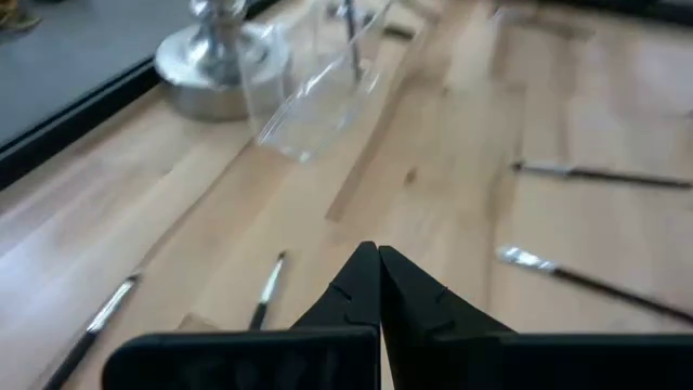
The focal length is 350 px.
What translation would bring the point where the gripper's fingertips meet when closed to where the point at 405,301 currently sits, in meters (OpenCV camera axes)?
(0.001, 0.002, -0.038)

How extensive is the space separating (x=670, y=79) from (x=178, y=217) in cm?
56.2

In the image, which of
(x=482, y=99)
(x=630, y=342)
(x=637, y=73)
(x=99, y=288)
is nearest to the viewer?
(x=630, y=342)

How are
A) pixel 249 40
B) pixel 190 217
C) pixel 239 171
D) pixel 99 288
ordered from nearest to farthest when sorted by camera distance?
pixel 99 288 → pixel 190 217 → pixel 239 171 → pixel 249 40

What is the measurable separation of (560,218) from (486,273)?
3.33 inches

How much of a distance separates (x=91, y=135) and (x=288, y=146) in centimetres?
17.1

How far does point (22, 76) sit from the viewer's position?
1.619m

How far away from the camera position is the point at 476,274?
0.230 m

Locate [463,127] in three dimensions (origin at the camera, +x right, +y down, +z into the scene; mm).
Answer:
(109, -68, 334)

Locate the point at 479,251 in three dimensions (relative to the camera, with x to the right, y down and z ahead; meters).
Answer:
(0.089, 0.037, 0.241)

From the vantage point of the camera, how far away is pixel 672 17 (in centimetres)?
52.8

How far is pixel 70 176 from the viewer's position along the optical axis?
0.269 metres

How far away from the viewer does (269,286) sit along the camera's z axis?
0.714ft

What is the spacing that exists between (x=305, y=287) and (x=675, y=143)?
0.377 metres

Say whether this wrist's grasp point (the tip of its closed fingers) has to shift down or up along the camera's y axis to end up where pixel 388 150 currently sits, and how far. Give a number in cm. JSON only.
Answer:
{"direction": "up", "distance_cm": 6.1}

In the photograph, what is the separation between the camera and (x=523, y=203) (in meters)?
0.273

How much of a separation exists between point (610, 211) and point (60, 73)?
2.187 metres

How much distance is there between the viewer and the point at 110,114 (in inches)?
12.53

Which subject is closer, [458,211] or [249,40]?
[458,211]

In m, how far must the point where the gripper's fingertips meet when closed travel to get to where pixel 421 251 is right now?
0.137

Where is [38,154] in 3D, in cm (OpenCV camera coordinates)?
(-24.6, -3.5, 27.5)

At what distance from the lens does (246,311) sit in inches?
8.13

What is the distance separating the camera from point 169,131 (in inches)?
12.14

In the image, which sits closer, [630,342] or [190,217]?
[630,342]

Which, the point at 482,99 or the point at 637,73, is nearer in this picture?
the point at 482,99

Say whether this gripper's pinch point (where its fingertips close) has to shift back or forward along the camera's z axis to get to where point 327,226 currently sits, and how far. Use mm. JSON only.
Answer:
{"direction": "forward", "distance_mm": 140}
